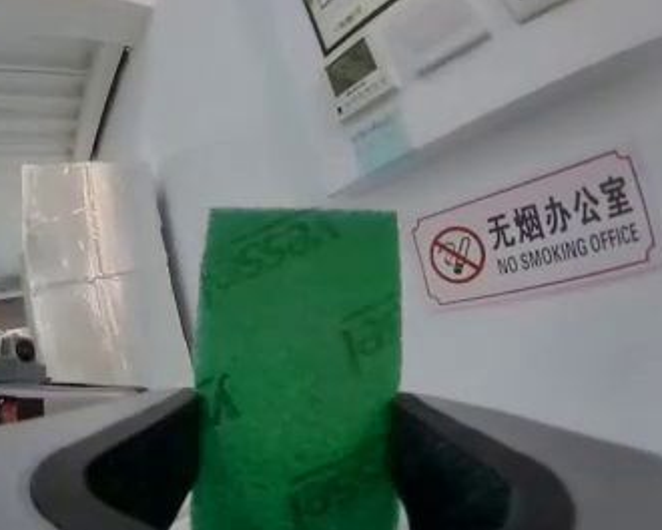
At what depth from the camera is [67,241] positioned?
59.4 centimetres

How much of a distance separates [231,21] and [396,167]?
55.2cm

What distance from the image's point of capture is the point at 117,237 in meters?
0.693

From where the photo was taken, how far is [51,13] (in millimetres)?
619

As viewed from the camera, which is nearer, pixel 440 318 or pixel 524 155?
pixel 524 155

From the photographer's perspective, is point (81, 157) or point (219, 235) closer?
point (219, 235)

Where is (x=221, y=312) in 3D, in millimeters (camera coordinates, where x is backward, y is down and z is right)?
(-93, 16, -35)

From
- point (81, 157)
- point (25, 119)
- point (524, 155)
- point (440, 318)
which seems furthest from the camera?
point (81, 157)

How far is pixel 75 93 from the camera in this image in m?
1.304

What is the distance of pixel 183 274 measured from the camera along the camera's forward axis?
79.9 cm

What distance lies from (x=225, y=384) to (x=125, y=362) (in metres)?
0.771

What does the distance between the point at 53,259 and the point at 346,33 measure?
2.603 ft

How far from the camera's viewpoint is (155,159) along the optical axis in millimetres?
882

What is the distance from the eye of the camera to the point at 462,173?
1.087 ft

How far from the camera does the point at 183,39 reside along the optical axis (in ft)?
2.239

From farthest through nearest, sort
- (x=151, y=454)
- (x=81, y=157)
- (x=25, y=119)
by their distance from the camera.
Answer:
1. (x=81, y=157)
2. (x=25, y=119)
3. (x=151, y=454)

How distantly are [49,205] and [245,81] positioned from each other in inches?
23.30

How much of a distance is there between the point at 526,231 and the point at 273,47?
50.9 cm

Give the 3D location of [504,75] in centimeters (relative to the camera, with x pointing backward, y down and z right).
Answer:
(-24.0, -17.5, 16.9)

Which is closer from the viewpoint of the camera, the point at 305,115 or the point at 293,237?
the point at 293,237

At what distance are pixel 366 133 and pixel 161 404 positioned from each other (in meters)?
0.350

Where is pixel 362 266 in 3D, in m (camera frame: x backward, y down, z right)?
(-0.102, 0.000, 0.010)

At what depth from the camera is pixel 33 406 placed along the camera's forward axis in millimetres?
110
